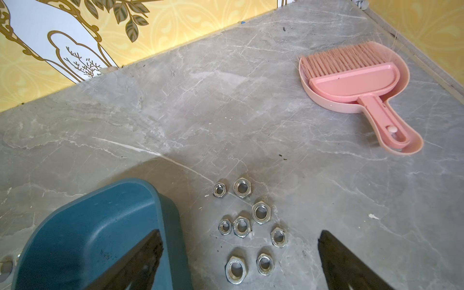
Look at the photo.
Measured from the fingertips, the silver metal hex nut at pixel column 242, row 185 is 14 cm away.
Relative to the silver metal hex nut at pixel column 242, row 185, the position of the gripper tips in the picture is lower.
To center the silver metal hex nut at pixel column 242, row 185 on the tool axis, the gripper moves 1 cm right and 6 cm down.
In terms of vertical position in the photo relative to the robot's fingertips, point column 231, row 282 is further down.
